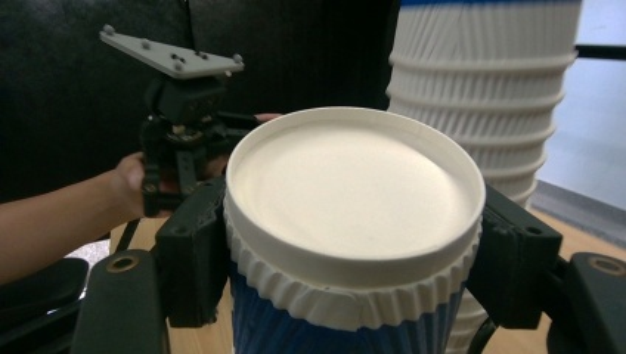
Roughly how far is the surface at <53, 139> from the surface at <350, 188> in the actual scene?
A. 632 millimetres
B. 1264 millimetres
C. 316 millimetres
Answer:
B.
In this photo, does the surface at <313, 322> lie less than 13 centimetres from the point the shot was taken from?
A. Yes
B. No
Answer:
A.
